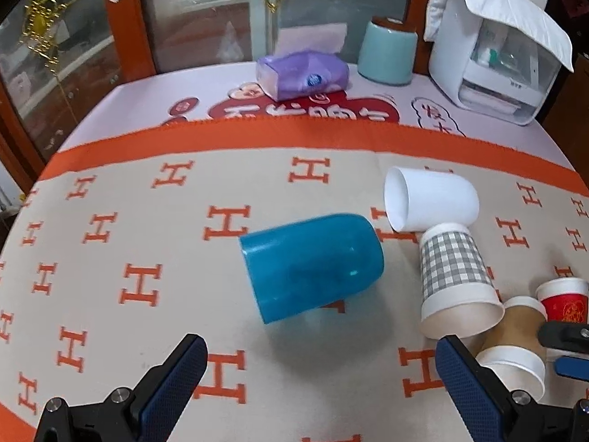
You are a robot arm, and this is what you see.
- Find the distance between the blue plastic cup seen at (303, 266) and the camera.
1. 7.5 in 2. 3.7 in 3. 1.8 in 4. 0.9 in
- 1.
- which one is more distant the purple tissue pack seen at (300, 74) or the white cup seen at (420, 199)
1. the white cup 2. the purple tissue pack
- 2.
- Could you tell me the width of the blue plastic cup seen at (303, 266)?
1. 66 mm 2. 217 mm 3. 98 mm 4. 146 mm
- 1.
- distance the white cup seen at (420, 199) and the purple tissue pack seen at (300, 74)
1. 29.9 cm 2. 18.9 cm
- 1.
